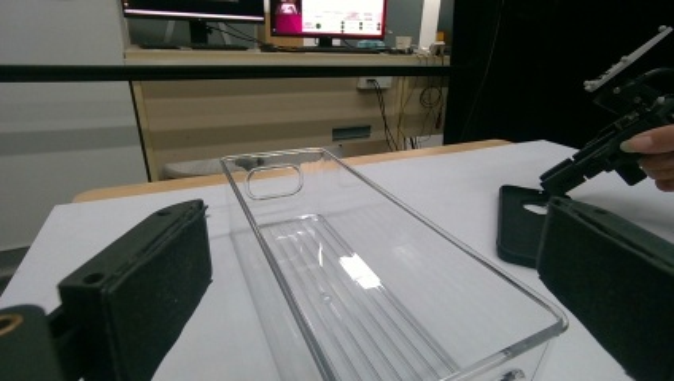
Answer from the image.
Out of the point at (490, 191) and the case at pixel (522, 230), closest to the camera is the case at pixel (522, 230).
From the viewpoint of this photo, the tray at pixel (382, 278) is 0.268 meters away.
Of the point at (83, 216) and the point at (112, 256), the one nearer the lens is the point at (112, 256).
